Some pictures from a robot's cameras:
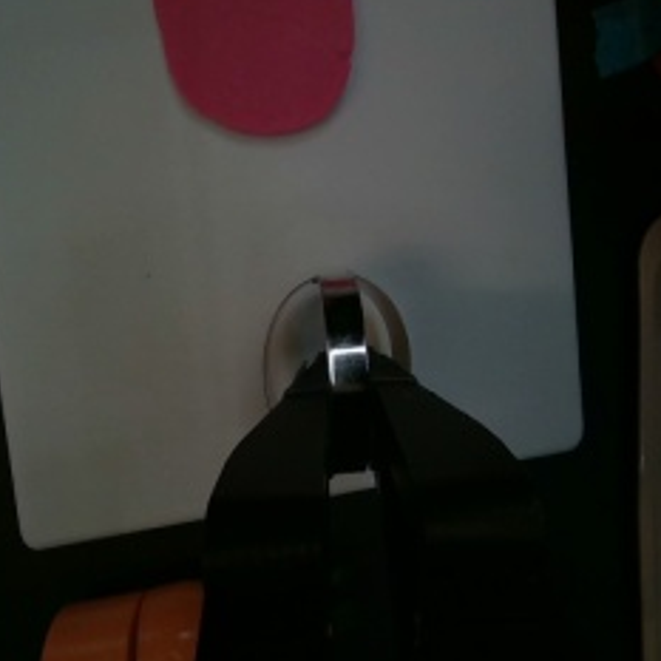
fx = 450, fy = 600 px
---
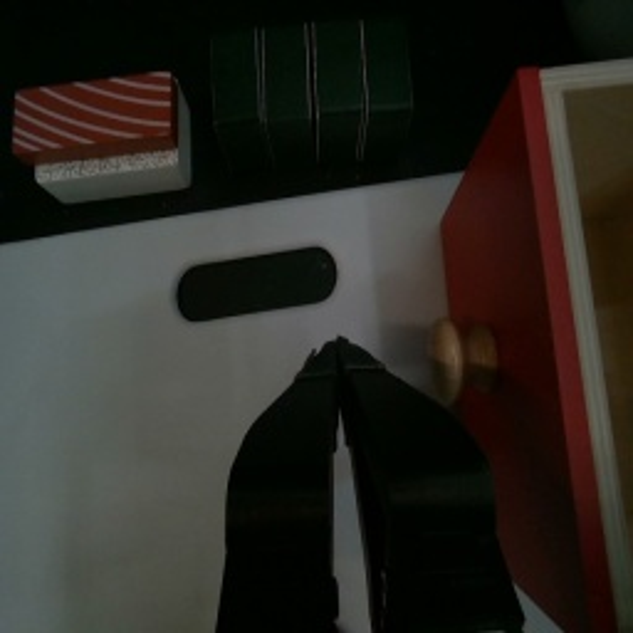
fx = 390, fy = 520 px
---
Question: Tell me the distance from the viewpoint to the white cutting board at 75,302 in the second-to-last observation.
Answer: ~182 millimeters.

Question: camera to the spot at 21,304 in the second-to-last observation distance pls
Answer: ~181 millimeters.

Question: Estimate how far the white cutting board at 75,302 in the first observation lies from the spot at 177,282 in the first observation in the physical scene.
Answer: ~43 millimeters.

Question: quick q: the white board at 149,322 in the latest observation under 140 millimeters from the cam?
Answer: No.

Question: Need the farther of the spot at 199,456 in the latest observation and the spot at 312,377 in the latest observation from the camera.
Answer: The spot at 199,456 in the latest observation.

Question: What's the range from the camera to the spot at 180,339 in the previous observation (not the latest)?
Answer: ~187 millimeters.

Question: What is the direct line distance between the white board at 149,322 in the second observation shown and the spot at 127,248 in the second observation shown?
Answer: ~30 millimeters.

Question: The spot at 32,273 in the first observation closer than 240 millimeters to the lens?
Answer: Yes.

